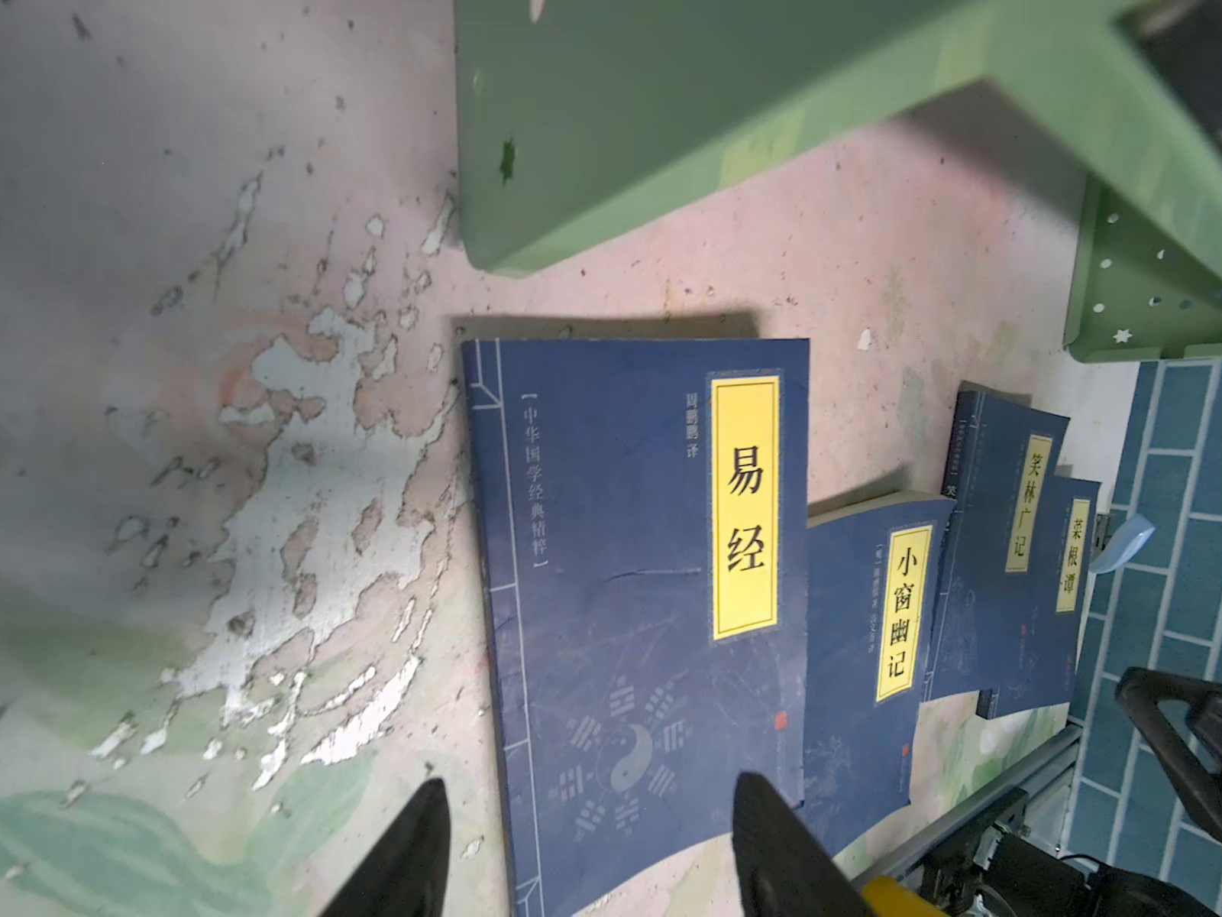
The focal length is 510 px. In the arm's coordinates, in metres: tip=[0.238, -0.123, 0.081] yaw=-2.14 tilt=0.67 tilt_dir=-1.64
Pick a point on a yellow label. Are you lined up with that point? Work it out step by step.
Yellow label: at (744, 399)
Going straight down, the gripper lands at: (445, 651)
Error right in the image ≈ 0.105 m
Error up in the image ≈ 0.070 m
Image right, in the arm's axes = (cos(yaw), sin(yaw)) = (cos(-2.14), sin(-2.14)) = (-0.539, -0.842)
Image up, in the arm's axes = (-sin(yaw), cos(yaw)) = (0.842, -0.539)
Move = error right × image right + error up × image up = 0.105 × (-0.539, -0.842) + 0.070 × (0.842, -0.539) = (0.002, -0.126) m
Goal = tip + move = (0.238, -0.123) + (0.002, -0.126) = (0.240, -0.249) m
Length of the move = √(0.002² + (-0.126)²) = 0.126 m
Lined up (within 0.02 m)? 0.126 ≥ 0.02, so no
